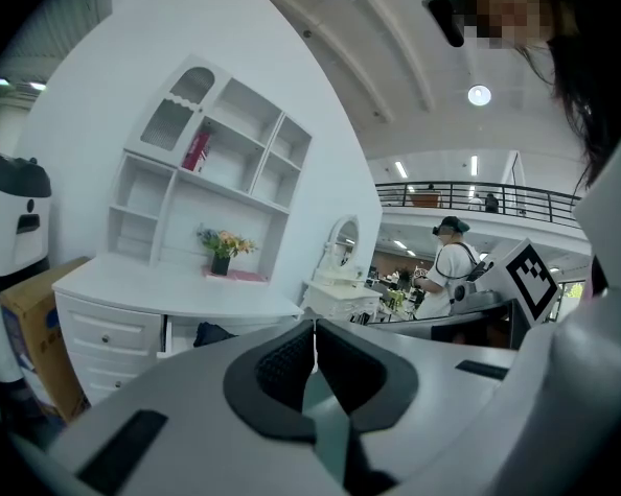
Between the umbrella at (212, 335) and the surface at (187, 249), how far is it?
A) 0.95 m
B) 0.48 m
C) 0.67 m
C) 0.67 m

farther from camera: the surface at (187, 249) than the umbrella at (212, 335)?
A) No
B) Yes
B) Yes

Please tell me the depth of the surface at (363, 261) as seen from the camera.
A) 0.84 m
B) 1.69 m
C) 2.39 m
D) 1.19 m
C) 2.39 m

